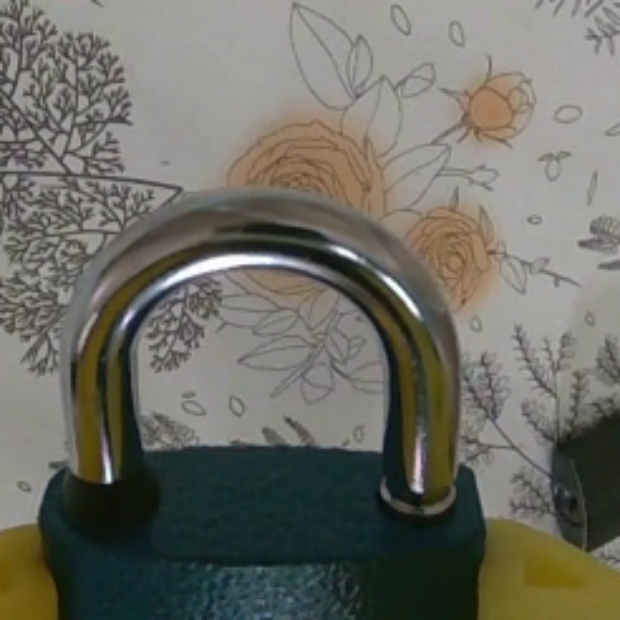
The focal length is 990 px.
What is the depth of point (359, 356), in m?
0.234
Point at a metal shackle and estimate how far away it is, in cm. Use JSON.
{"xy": [235, 228], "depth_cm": 7.6}
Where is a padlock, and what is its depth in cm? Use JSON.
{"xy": [268, 606], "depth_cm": 7.8}
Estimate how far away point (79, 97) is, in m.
0.193
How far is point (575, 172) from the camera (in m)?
0.249
